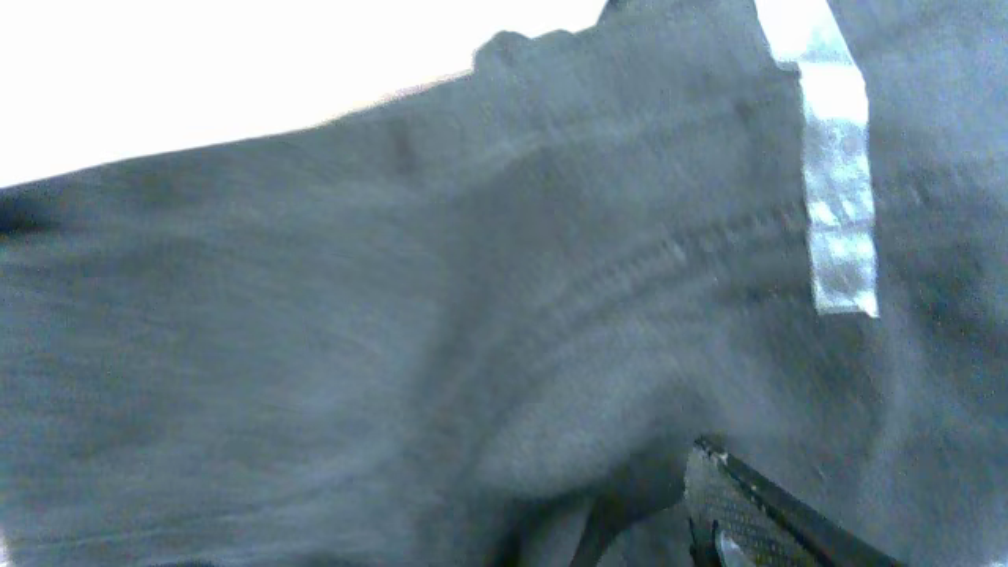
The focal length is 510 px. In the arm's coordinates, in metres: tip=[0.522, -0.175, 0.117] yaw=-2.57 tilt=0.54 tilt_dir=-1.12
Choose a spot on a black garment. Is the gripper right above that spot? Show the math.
Black garment: pixel (386, 331)
Where the gripper would land: (481, 389)
Offset right in the picture ≈ -0.040 m
Offset up in the picture ≈ 0.022 m
Picture right, in the arm's axes = (cos(yaw), sin(yaw)) = (cos(-2.57), sin(-2.57)) = (-0.841, -0.541)
Picture up, in the arm's axes = (-sin(yaw), cos(yaw)) = (0.541, -0.841)
Move = offset right · picture right + offset up · picture up = -0.040 · (-0.841, -0.541) + 0.022 · (0.541, -0.841) = (0.046, 0.003) m
New position = tip + move = (0.522, -0.175) + (0.046, 0.003) = (0.568, -0.172) m
Distance to move = √(0.046² + 0.003²) = 0.046 m
Lined up (within 0.02 m)? 0.046 ≥ 0.02, so no
